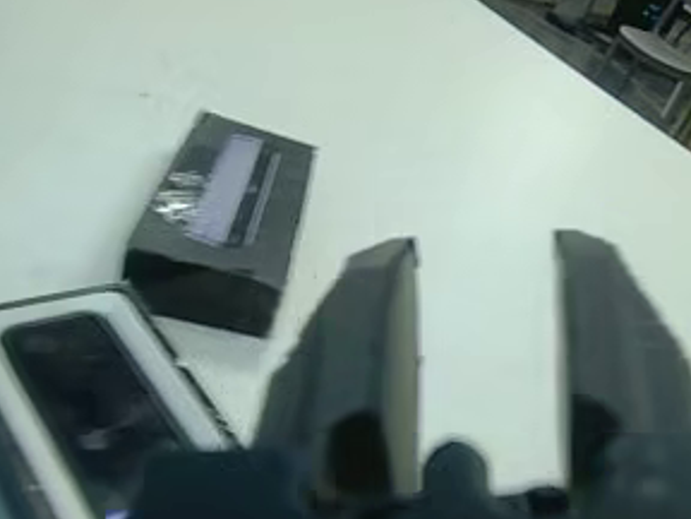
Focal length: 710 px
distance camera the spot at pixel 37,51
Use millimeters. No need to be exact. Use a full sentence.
As far as I can tell, the spot at pixel 37,51 is 375 mm from the camera.
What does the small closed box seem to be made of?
Probably cardboard
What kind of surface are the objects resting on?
They are resting on a plain white tabletop.
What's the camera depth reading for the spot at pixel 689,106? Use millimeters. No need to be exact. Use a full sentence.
From the viewpoint of this photo, the spot at pixel 689,106 is 2411 mm away.
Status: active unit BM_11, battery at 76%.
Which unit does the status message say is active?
BM_11
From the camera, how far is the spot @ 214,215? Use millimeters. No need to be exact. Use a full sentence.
The camera is separated from the spot @ 214,215 by 269 mm.
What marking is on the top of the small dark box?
A pale purple rectangular patch
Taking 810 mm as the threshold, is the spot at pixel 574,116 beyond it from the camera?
no
